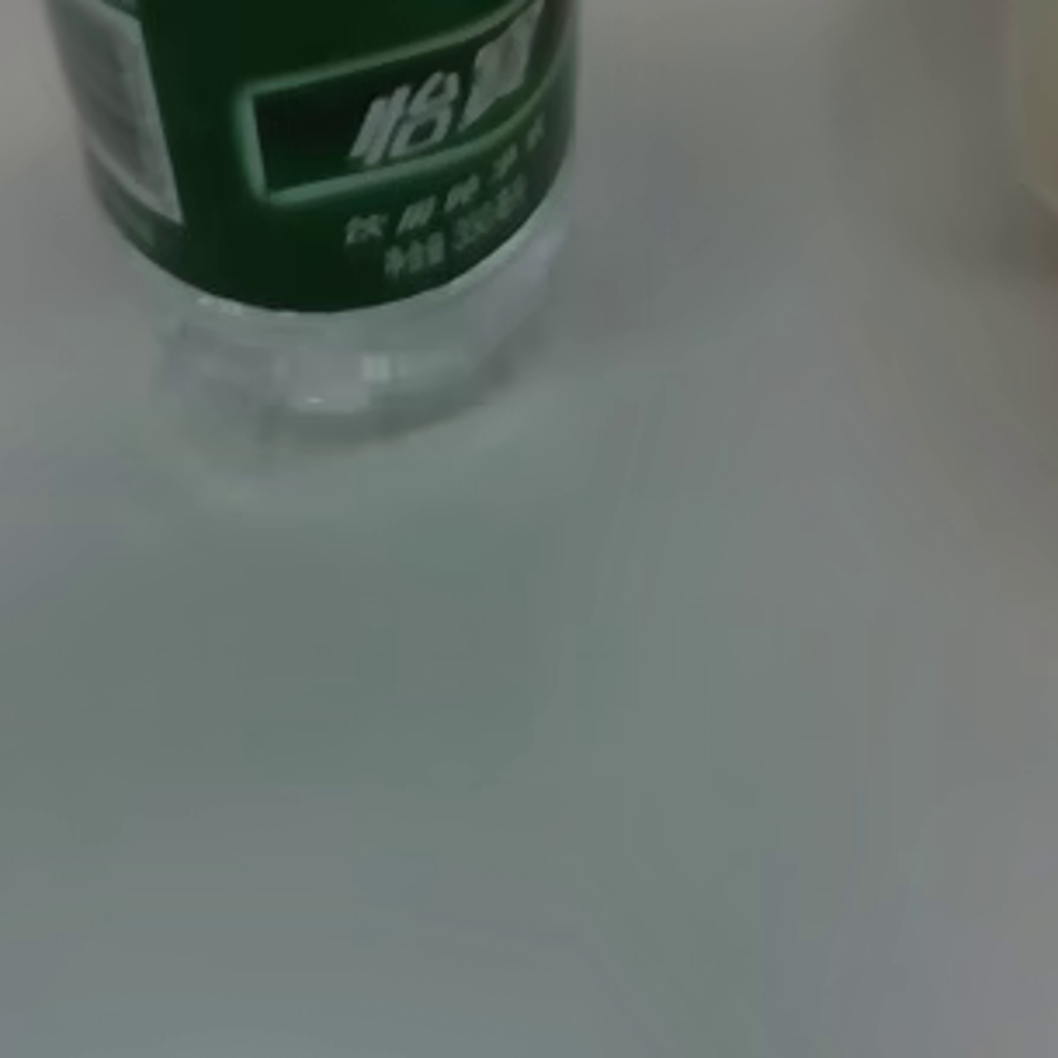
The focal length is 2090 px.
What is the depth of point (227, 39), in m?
0.204
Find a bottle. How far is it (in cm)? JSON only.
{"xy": [327, 143], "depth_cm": 21.7}
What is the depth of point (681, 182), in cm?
28.2
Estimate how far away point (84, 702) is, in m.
0.257
